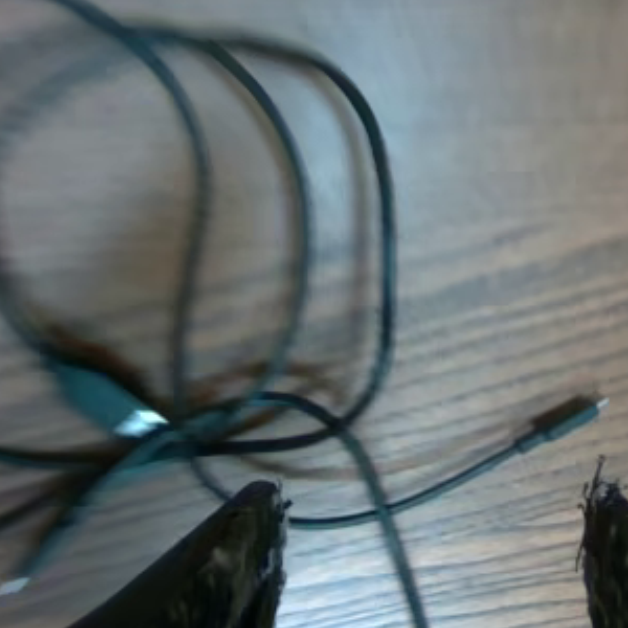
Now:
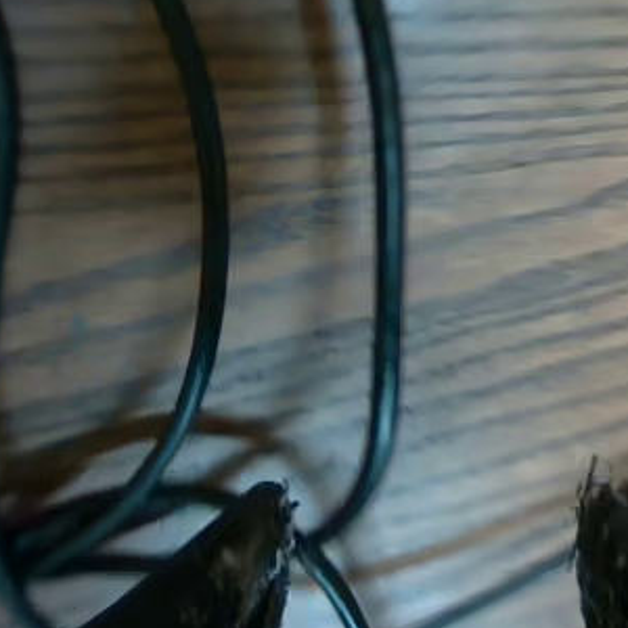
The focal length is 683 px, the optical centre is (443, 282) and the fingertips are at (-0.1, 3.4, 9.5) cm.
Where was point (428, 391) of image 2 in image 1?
[411, 351]
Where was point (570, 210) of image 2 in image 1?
[485, 246]
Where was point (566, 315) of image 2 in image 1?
[489, 307]
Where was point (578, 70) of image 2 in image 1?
[482, 172]
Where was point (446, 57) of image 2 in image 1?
[414, 169]
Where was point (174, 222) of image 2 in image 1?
[279, 253]
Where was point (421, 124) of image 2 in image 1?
[403, 203]
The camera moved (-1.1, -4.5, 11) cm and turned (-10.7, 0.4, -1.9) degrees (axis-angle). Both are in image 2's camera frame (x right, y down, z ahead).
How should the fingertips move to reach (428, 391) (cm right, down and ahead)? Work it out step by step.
Match in image 1: (411, 351)
Lens distortion: small
Without the rotation = (411, 351) rotated by (10.7, -0.4, 1.9) degrees = (406, 222)
Parallax in y = 222 - 391 = -169 px
Pixels from centre = 222 - 282 = -60 px
Depth = (focal length * move down - pixels from centre * move ahead) / parallax = (683 * (-4.5) - (-60) * 11) / (-169) = (-3073.5 - (-660)) / (-169) = -2413.5 / (-169) = 14.3 cm
Right of the camera = (x - centre x) * depth / focal length = (428 - 443) * 14.3 / 683 = -0.3 cm
Down from the camera = (y - centre y) * depth / focal length = (391 - 282) * 14.3 / 683 = 2.3 cm
Offset = (right, down, depth) - fingertips = (-0.3, 2.3, 14.3) - (-0.1, 3.4, 9.5) = (-0.2, -1.1, 4.8) cm
Would the fingertips close on that exact spot? no
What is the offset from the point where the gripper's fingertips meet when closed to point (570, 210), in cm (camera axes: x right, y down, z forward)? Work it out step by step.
Match in image 1: (485, 246)
Lens distortion: small
Without the rotation = (485, 246) rotated by (10.7, -0.4, 1.9) degrees = (485, 117)
Parallax in y = 117 - 210 = -93 px
Pixels from centre = 117 - 282 = -165 px
Depth = (focal length * move down - pixels from centre * move ahead) / parallax = (683 * (-4.5) - (-165) * 11) / (-93) = (-3073.5 - (-1815)) / (-93) = -1258.5 / (-93) = 13.5 cm
Right of the camera = (x - centre x) * depth / focal length = (570 - 443) * 13.5 / 683 = 2.5 cm
Down from the camera = (y - centre y) * depth / focal length = (210 - 282) * 13.5 / 683 = -1.4 cm
Offset = (right, down, depth) - fingertips = (2.5, -1.4, 13.5) - (-0.1, 3.4, 9.5) = (2.6, -4.8, 4.0) cm
Would the fingertips close on that exact spot? no
